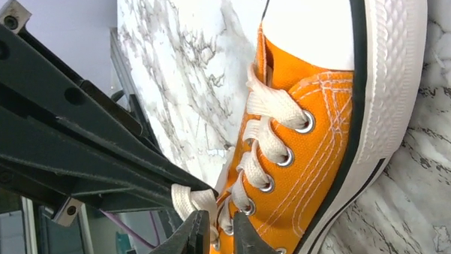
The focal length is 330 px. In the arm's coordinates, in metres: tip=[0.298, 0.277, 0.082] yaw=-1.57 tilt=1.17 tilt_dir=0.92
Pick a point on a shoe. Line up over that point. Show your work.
Shoe: pixel (335, 68)
Where the gripper would land: (332, 192)
Offset right in the picture: about 0.037 m
Offset up in the picture: about 0.063 m
Picture right, in the arm's axes = (cos(yaw), sin(yaw)) = (cos(-1.57), sin(-1.57)) = (0.001, -1.000)
Picture up, in the arm's axes = (-sin(yaw), cos(yaw)) = (1.000, 0.001)
Move = offset right * picture right + offset up * picture up = 0.037 * (0.001, -1.000) + 0.063 * (1.000, 0.001) = (0.063, -0.037) m
Target = tip + move = (0.298, 0.277) + (0.063, -0.037) = (0.361, 0.240) m
Length of the move = sqrt(0.063^2 + (-0.037)^2) = 0.073 m
Lined up before the move (within 0.02 m)? 0.073 >= 0.02, so no
